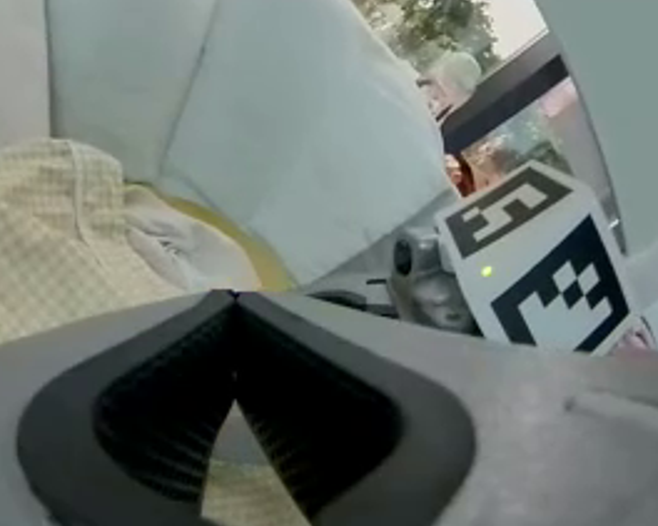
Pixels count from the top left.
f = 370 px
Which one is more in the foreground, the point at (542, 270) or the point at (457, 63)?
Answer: the point at (542, 270)
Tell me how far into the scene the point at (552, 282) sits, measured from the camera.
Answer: 5.7 in
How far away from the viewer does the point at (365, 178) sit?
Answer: 19.9 in
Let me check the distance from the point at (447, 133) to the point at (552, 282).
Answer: 37.3 in
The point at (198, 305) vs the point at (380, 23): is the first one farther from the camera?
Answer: no
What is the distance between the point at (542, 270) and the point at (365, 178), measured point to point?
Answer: 15.1 in
